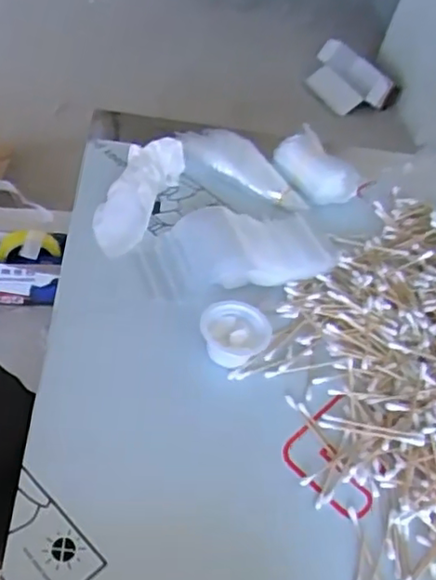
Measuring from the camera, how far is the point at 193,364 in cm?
47.4

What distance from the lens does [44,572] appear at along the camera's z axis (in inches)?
13.86

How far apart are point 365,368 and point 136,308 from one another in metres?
0.190

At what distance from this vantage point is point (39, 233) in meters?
1.023

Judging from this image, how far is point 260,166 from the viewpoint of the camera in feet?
2.074

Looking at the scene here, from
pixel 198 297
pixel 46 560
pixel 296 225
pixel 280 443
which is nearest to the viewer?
pixel 46 560

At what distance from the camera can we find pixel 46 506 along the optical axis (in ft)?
1.240

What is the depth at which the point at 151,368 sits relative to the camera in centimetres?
46.8

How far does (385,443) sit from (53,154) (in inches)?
38.47

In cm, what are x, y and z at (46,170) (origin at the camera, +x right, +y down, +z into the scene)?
(-34.3, -23.8, 123.8)

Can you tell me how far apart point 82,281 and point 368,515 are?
0.938ft

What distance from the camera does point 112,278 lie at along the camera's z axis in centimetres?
52.6

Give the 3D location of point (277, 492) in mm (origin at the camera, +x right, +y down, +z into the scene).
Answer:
(40, 136, 416)

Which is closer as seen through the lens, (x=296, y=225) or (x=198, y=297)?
(x=198, y=297)

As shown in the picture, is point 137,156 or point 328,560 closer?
point 328,560

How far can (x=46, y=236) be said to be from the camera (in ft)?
3.352

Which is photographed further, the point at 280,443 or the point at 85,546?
the point at 280,443

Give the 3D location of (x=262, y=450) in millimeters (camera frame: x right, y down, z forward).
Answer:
(31, 113, 437)

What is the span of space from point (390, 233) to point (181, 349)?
0.264 m

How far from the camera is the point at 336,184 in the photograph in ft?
2.017

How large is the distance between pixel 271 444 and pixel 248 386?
0.051 meters

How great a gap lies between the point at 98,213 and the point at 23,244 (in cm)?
49.3

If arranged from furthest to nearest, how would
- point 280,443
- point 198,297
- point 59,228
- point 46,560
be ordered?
point 59,228, point 198,297, point 280,443, point 46,560
